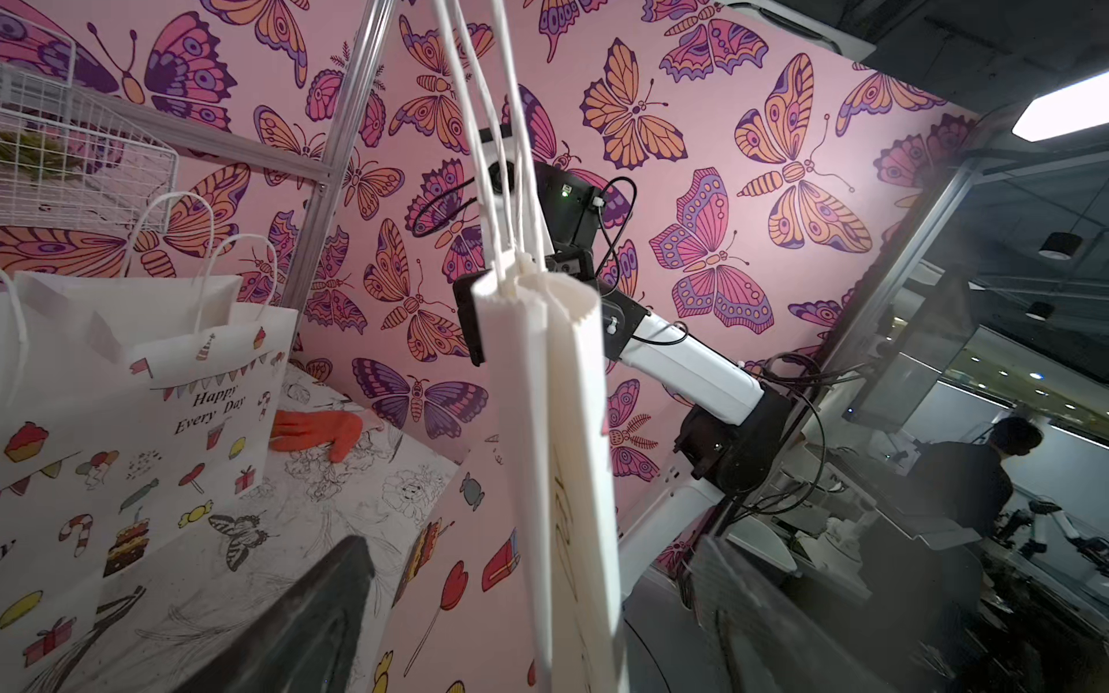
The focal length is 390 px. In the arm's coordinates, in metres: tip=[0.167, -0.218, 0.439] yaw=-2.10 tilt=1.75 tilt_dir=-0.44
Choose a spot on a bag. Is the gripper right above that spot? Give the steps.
Bag: pixel (577, 450)
Spot straight below the gripper: below the picture
Gap right in the picture ≈ -0.010 m
Gap up in the picture ≈ -0.022 m, after correcting for the viewing angle (in raw pixels, the point is above the landing spot)
Picture right, in the arm's axes = (cos(yaw), sin(yaw)) = (cos(-2.10), sin(-2.10)) = (-0.505, -0.863)
Picture up, in the arm's axes = (-sin(yaw), cos(yaw)) = (0.863, -0.505)
Move = gap right · picture right + gap up · picture up = -0.010 · (-0.505, -0.863) + (-0.022) · (0.863, -0.505) = (-0.014, 0.020) m
Goal = tip + move = (0.167, -0.218) + (-0.014, 0.020) = (0.153, -0.198) m
Distance to move = √((-0.014)² + 0.020²) = 0.024 m
Lined up (within 0.02 m)? 0.024 ≥ 0.02, so no
